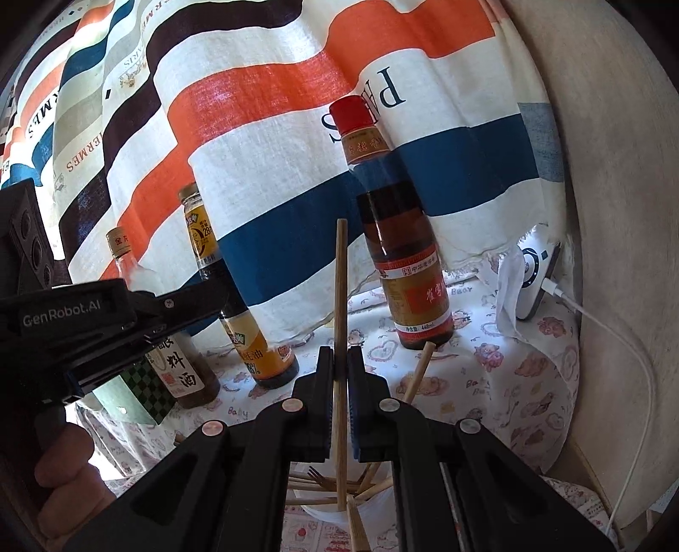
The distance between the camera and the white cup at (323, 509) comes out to 16.3 cm.
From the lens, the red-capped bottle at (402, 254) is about 22.6 cm away.
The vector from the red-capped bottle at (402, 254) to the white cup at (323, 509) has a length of 23.9 cm.
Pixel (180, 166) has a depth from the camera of 24.0 cm.
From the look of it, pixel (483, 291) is 28.7 cm from the camera.
